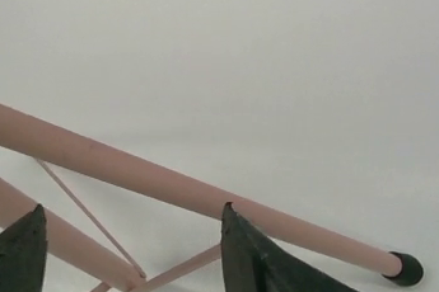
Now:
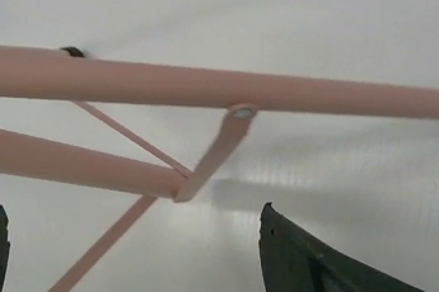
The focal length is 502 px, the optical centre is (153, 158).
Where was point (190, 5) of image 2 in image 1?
[160, 128]
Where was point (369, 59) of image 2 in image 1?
[304, 208]
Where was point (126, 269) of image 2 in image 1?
out of view
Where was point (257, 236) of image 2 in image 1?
out of view
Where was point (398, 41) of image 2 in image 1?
[328, 200]
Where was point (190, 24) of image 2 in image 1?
[157, 144]
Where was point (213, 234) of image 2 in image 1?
out of view
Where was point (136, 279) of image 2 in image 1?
out of view
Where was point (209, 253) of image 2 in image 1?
out of view
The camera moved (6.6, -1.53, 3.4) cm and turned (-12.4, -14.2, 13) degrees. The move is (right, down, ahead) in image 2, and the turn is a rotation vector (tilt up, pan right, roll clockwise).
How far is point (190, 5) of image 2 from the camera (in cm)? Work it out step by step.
Same point in image 1: (160, 128)
Lens distortion: small
With the camera's turn undone = (160, 128) rotated by (12.4, 14.2, -13) degrees = (269, -3)
Shift in x = 269 − 190 = 79 px
Pixels from centre = 269 − 153 = 116 px
Depth = (focal length × move right − pixels from centre × move ahead) / shift = (502 × 6.6 − 116 × 3.4) / 79 = (3313.2 − 394.4) / 79 = 2918.8 / 79 = 36.9 cm
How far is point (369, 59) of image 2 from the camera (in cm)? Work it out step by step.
Same point in image 1: (304, 208)
Lens distortion: small
With the camera's turn undone = (304, 208) rotated by (12.4, 14.2, -13) degrees = (451, 43)
Shift in x = 451 − 369 = 82 px
Pixels from centre = 451 − 153 = 298 px
Depth = (focal length × move right − pixels from centre × move ahead) / shift = (502 × 6.6 − 298 × 3.4) / 82 = (3313.2 − 1013.2) / 82 = 2300 / 82 = 28.0 cm
